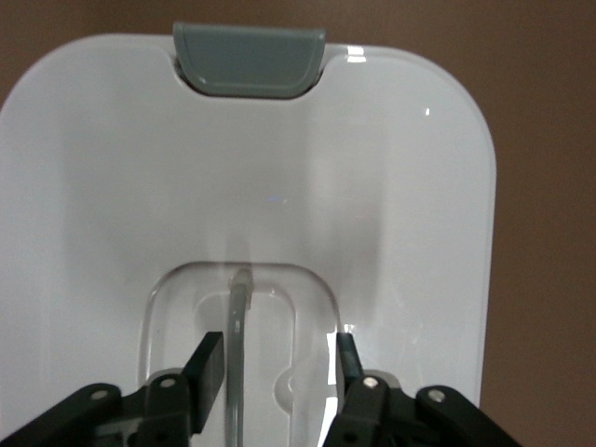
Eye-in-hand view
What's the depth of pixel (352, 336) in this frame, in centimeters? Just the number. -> 15.5
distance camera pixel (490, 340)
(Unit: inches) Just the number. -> 13.0
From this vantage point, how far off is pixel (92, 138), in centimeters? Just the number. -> 15.6
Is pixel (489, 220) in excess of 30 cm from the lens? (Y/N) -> N
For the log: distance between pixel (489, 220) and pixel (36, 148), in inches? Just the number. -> 8.1
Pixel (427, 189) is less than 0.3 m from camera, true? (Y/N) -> Y
